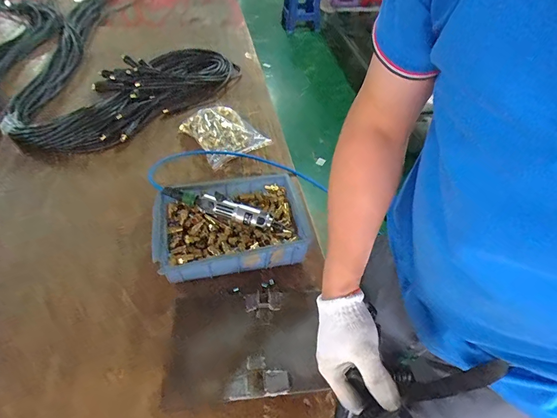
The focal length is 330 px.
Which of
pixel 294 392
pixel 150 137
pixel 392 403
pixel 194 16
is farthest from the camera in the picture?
pixel 194 16

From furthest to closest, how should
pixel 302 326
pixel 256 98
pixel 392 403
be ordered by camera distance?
1. pixel 256 98
2. pixel 302 326
3. pixel 392 403

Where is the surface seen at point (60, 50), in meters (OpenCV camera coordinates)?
(-0.724, -0.524, 1.089)

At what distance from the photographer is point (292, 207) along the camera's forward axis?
726 millimetres

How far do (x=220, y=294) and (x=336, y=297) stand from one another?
0.29 meters

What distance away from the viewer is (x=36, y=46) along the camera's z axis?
1.16 meters

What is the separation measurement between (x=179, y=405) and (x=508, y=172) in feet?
1.71

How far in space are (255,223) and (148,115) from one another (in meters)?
0.60

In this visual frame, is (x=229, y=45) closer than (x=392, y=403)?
No

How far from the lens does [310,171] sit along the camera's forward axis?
209.8 centimetres

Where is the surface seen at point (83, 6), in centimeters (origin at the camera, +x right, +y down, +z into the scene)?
(-98.3, -102.1, 166.1)

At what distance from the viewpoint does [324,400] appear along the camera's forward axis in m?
0.52

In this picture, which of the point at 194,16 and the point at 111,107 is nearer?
the point at 111,107

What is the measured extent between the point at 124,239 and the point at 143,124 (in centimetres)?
44.2

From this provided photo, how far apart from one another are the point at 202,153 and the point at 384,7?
2.035 ft

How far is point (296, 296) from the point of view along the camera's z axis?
62.7 cm

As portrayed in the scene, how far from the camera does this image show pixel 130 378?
523 millimetres

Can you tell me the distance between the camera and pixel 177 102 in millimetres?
1093

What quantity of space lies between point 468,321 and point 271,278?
1.207 feet

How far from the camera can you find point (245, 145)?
94.8 cm

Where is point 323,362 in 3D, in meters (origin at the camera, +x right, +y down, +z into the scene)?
(0.054, 0.186, 0.398)

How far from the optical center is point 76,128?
88.5 centimetres
